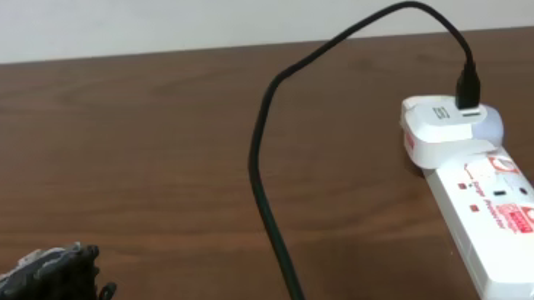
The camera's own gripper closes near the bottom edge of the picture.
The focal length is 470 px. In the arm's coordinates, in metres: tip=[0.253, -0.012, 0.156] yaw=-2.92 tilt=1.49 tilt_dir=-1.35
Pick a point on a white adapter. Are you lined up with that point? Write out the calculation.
White adapter: pixel (443, 128)
Going straight down, the gripper lands: below the picture
Error right in the picture ≈ 0.083 m
Error up in the picture ≈ 0.230 m
Picture right, in the arm's axes = (cos(yaw), sin(yaw)) = (cos(-2.92), sin(-2.92)) = (-0.976, -0.220)
Picture up, in the arm's axes = (-sin(yaw), cos(yaw)) = (0.220, -0.976)
Move = error right × picture right + error up × picture up = 0.083 × (-0.976, -0.220) + 0.230 × (0.220, -0.976) = (-0.030, -0.243) m
Target = tip + move = (0.253, -0.012) + (-0.030, -0.243) = (0.223, -0.255) m
Distance to move = √((-0.030)² + (-0.243)²) = 0.245 m
Lined up (within 0.02 m)? 0.245 ≥ 0.02, so no
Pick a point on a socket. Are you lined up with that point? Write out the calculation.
Socket: pixel (499, 219)
Going straight down, the gripper lands: below the picture
Error right in the picture ≈ 0.105 m
Error up in the picture ≈ 0.163 m
Picture right, in the arm's axes = (cos(yaw), sin(yaw)) = (cos(-2.92), sin(-2.92)) = (-0.976, -0.220)
Picture up, in the arm's axes = (-sin(yaw), cos(yaw)) = (0.220, -0.976)
Move = error right × picture right + error up × picture up = 0.105 × (-0.976, -0.220) + 0.163 × (0.220, -0.976) = (-0.067, -0.182) m
Target = tip + move = (0.253, -0.012) + (-0.067, -0.182) = (0.186, -0.194) m
Distance to move = √((-0.067)² + (-0.182)²) = 0.194 m
Lined up (within 0.02 m)? 0.194 ≥ 0.02, so no
